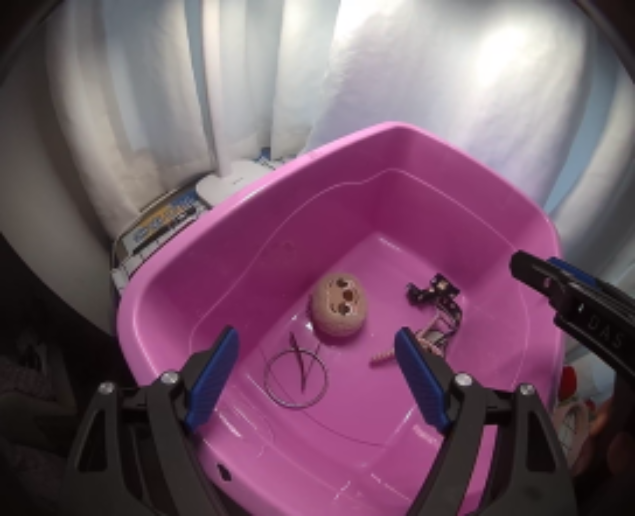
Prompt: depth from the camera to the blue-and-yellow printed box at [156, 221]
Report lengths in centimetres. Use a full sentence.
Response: Looking through the camera, the blue-and-yellow printed box at [156, 221] is about 38 centimetres away.

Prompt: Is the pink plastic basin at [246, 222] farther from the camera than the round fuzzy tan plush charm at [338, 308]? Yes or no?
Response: No

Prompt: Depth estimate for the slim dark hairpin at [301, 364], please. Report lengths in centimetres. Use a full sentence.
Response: The slim dark hairpin at [301, 364] appears at a camera distance of 26 centimetres.

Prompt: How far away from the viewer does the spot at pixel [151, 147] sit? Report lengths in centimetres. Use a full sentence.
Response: Looking through the camera, the spot at pixel [151, 147] is about 34 centimetres away.

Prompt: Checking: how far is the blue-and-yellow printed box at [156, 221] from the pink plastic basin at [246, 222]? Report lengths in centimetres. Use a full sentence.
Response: The segment joining the blue-and-yellow printed box at [156, 221] and the pink plastic basin at [246, 222] has a length of 34 centimetres.

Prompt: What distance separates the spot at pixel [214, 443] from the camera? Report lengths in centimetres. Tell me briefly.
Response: The spot at pixel [214, 443] sits 8 centimetres from the camera.

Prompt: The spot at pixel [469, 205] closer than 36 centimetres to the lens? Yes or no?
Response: Yes

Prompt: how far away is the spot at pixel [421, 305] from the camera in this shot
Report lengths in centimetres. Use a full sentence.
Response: Seen from the camera, the spot at pixel [421, 305] lies at a depth of 31 centimetres.

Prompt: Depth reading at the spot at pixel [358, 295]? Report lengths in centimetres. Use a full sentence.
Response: From where the picture was taken, the spot at pixel [358, 295] is about 28 centimetres away.

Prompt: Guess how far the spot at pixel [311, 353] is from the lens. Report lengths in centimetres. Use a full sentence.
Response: The spot at pixel [311, 353] lies at roughly 27 centimetres from the camera.

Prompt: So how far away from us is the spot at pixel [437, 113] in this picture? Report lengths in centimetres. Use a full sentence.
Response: The distance from the camera to the spot at pixel [437, 113] is 26 centimetres.

